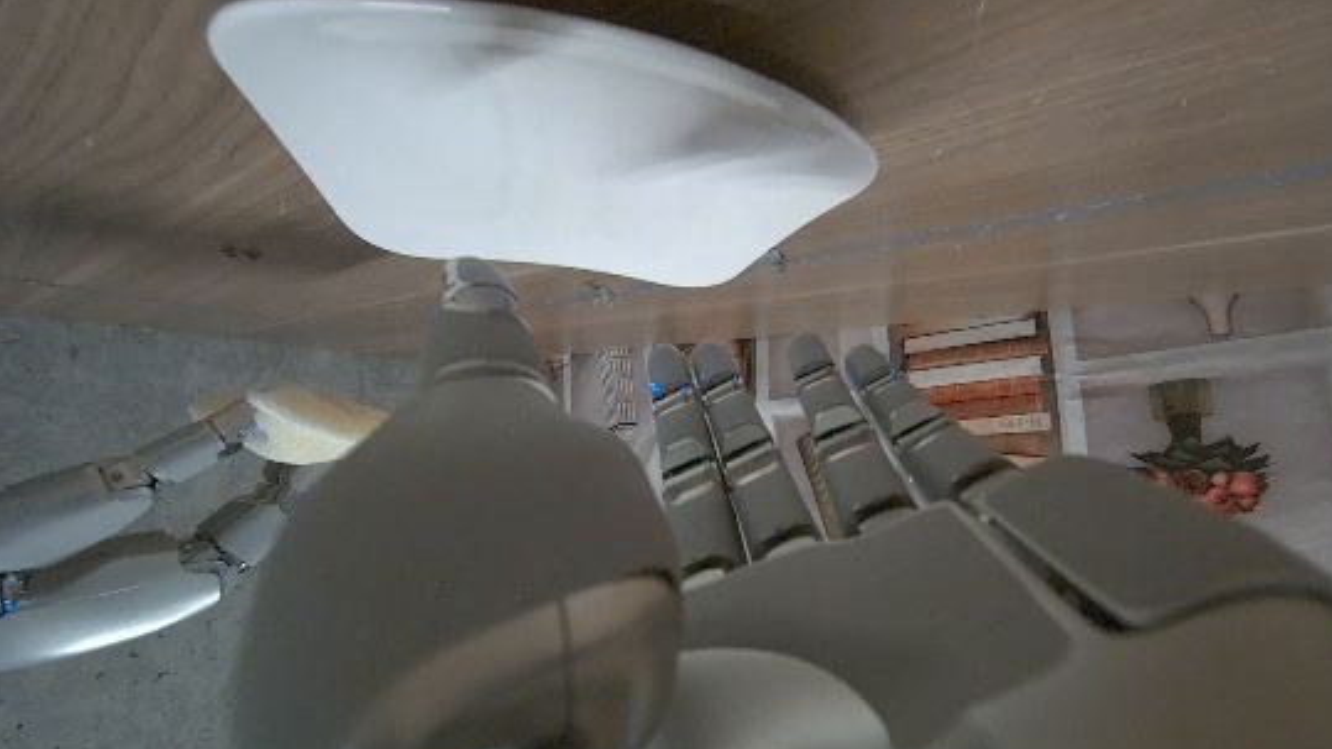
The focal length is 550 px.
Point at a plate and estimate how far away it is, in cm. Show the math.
Position in the image: (535, 132)
Opposite edges: (252, 106), (873, 177)
Size in the image = sqrt((873 - 252)^2 + (177 - 106)^2) = 625 px
Real size ≈ 20.8 cm
Distance = focal length * real size / size in the image = 550 * 20.8 / 625 = 18.3 cm
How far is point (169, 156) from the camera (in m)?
0.248
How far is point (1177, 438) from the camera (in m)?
0.465
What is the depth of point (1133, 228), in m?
0.318
